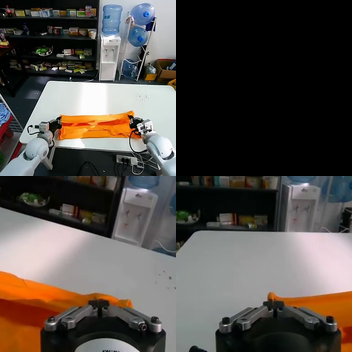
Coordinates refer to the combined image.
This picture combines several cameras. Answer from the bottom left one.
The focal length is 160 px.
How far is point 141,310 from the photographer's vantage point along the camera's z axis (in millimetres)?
321

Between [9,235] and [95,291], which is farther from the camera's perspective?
[9,235]

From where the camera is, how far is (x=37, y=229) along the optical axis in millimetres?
574

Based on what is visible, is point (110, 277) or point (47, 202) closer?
point (110, 277)

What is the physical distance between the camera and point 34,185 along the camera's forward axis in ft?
6.372

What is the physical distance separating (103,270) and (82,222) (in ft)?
4.444

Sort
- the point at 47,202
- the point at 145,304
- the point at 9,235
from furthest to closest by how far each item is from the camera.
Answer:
the point at 47,202 → the point at 9,235 → the point at 145,304

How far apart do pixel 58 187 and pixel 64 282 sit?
1.792 metres

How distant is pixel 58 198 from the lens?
1919 mm

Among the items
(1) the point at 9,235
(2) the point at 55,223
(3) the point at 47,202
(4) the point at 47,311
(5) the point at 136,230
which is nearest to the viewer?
(4) the point at 47,311

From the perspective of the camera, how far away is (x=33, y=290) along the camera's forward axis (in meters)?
0.302

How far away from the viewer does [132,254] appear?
0.520 meters

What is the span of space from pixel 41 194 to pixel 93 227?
33.96 inches

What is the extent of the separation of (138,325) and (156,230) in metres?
1.702

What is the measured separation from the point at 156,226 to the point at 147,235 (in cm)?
12.7

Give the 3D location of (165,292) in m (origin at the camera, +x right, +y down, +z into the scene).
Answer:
(0.189, 0.070, 0.379)

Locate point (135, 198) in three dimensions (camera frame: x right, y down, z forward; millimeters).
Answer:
(397, -549, 1311)

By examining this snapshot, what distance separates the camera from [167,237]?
1735 mm

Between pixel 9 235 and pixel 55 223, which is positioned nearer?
pixel 9 235

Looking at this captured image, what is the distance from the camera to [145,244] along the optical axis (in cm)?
169.4

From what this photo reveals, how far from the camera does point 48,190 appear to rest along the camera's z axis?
6.271ft

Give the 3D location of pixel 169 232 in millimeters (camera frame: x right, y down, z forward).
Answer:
(899, -345, 1706)

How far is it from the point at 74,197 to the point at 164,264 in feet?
5.271
